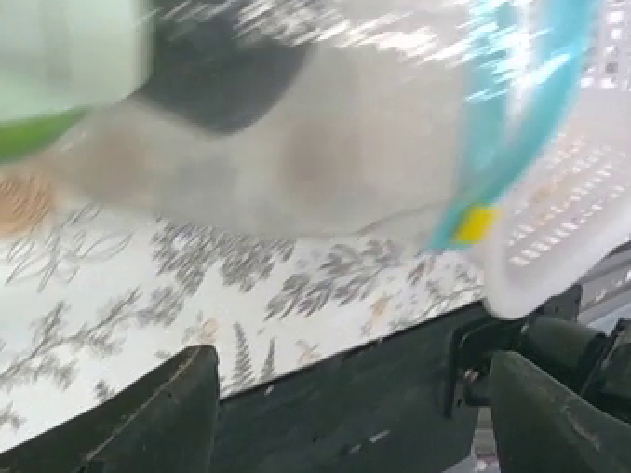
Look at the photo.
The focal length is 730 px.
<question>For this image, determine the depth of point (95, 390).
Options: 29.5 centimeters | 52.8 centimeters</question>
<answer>29.5 centimeters</answer>
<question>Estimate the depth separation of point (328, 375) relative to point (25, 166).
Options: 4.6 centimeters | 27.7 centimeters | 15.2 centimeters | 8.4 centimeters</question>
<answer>15.2 centimeters</answer>
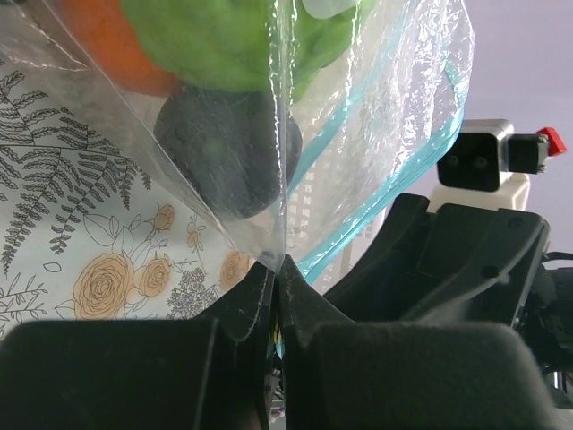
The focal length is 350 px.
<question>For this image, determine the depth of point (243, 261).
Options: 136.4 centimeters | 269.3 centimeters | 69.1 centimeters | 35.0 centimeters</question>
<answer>35.0 centimeters</answer>
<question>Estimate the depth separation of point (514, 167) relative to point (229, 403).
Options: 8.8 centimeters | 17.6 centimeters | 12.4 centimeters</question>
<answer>17.6 centimeters</answer>
